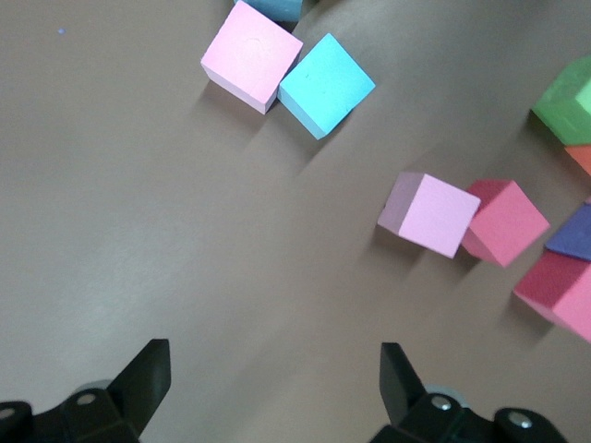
If the picture loses rows of pixels from its top, does the purple block at x=428, y=211 outlast the sky blue block at x=327, y=85?
A. no
B. yes

B

If the aim is to nudge the purple block at x=428, y=211 so it ends up further from the green block at x=563, y=108, should the gripper contact the purple block at x=428, y=211 on its left or right side from the camera's perspective?
A. right
B. left

A

